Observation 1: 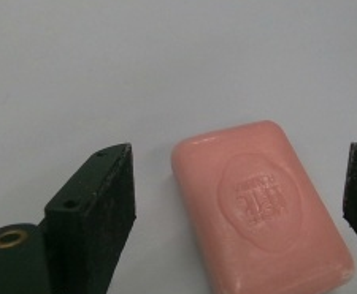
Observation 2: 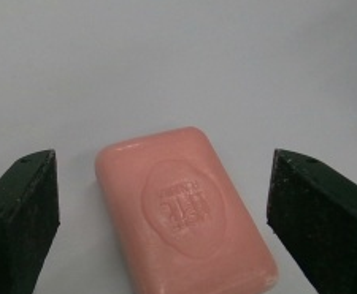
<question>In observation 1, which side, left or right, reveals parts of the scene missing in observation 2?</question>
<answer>left</answer>
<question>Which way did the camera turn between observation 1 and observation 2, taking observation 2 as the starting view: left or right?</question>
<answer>left</answer>
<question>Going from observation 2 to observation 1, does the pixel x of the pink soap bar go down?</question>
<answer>no</answer>
